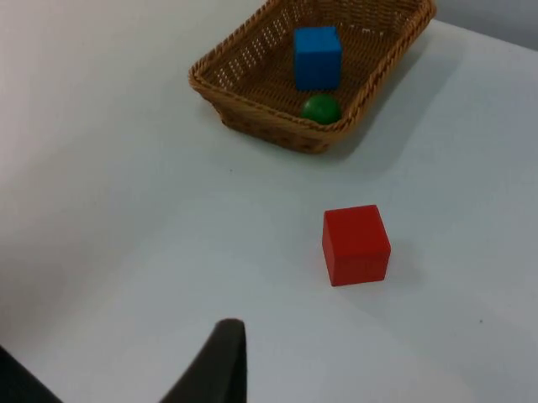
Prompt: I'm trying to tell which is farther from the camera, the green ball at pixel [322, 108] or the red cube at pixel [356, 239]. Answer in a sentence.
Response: Between the green ball at pixel [322, 108] and the red cube at pixel [356, 239], the more distant from the lens is the green ball.

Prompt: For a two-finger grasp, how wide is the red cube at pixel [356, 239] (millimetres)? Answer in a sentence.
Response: The width of the red cube at pixel [356, 239] is 58 mm.

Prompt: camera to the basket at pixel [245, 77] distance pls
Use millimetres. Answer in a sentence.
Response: The depth of the basket at pixel [245, 77] is 618 mm.

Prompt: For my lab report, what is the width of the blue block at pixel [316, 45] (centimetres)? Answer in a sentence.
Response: The physical width of the blue block at pixel [316, 45] comes out to 5.2 cm.

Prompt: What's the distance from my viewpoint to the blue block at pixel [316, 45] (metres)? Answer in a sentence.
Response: The blue block at pixel [316, 45] appears at a camera distance of 0.572 m.

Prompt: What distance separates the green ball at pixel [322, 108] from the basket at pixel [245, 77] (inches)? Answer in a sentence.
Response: The green ball at pixel [322, 108] and the basket at pixel [245, 77] are 5.3 in apart.

